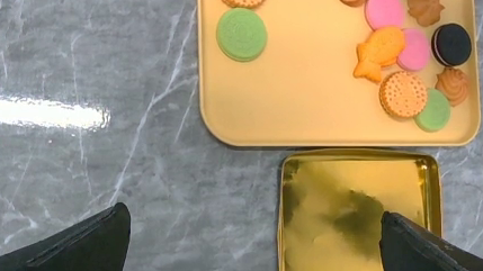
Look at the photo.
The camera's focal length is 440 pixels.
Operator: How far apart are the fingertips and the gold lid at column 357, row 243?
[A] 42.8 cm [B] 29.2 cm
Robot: [B] 29.2 cm
